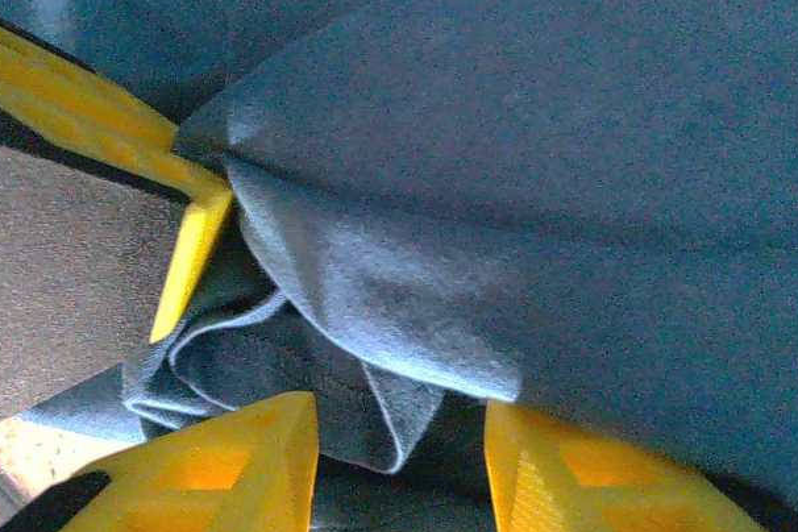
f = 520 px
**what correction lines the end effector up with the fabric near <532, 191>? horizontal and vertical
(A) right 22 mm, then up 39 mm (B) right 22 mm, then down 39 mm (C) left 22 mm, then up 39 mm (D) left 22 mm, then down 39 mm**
(A)

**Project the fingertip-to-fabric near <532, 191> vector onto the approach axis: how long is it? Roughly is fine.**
12 mm.

